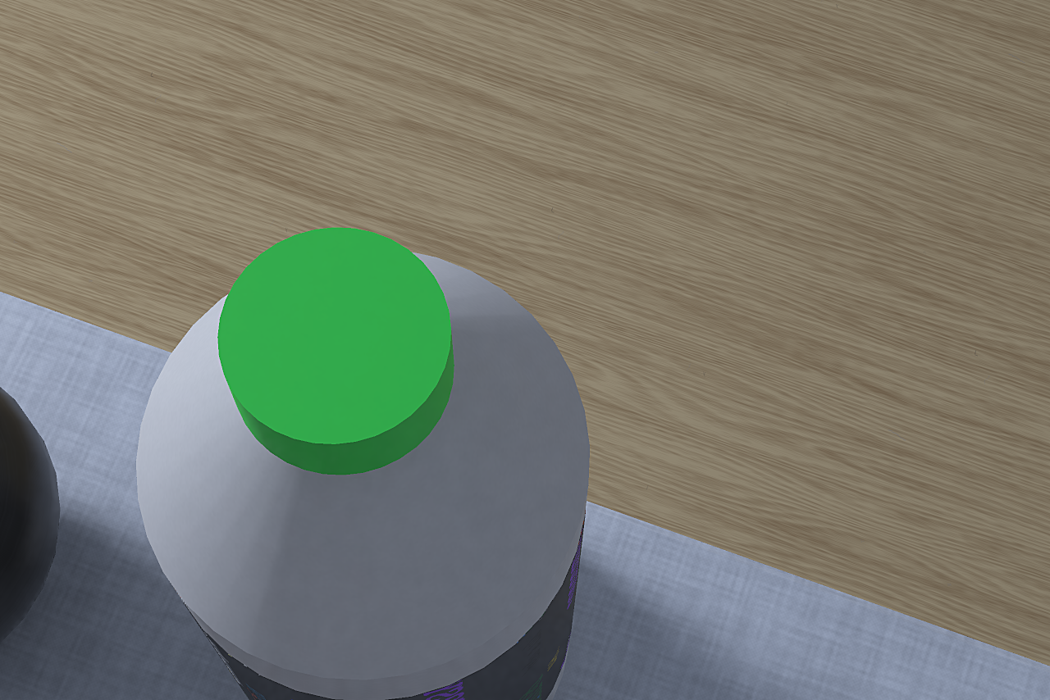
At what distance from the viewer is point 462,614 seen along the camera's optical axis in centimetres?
27.9

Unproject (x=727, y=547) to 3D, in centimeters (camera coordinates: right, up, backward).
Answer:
(13.2, -12.9, -125.6)

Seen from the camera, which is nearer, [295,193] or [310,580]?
[310,580]

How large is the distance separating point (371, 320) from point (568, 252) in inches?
42.81

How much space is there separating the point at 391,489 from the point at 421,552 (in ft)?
0.041

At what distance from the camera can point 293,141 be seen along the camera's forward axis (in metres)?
1.362

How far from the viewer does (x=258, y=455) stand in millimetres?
263

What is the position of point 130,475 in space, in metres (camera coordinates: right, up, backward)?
(-0.085, -0.027, -0.413)

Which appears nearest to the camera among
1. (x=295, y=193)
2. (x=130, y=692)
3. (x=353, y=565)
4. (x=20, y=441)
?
(x=353, y=565)

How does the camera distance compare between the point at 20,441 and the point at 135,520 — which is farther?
the point at 135,520

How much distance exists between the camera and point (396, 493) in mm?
262

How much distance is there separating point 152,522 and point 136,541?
0.124 metres

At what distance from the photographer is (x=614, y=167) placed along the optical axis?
1.355m

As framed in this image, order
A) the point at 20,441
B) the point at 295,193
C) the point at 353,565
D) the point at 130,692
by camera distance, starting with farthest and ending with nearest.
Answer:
the point at 295,193 → the point at 130,692 → the point at 20,441 → the point at 353,565

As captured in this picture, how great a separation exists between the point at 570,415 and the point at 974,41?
1171mm

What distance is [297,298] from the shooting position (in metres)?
0.248

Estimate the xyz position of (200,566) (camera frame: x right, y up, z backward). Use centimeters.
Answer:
(-4.7, -3.2, -28.0)

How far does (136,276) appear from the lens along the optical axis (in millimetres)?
1324

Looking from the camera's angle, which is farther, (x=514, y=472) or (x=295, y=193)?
(x=295, y=193)

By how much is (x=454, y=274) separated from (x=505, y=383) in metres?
0.027

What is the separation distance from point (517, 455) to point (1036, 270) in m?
1.112

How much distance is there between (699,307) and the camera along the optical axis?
131.7cm

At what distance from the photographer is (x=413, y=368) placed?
24.5cm
